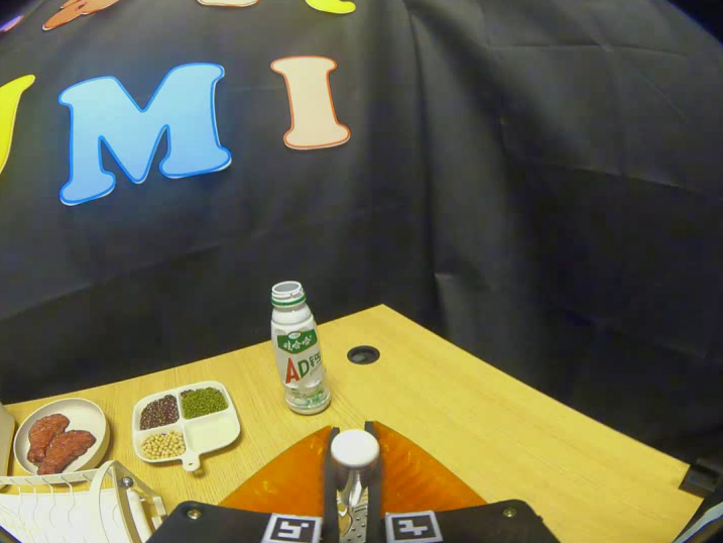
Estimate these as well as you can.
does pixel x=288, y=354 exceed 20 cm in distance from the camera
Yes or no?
yes
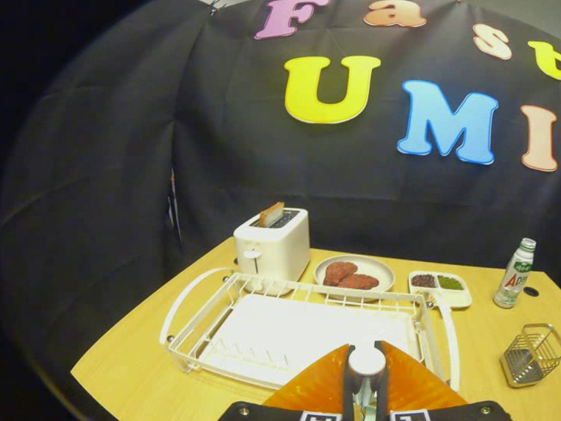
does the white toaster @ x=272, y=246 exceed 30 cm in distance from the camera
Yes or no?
yes
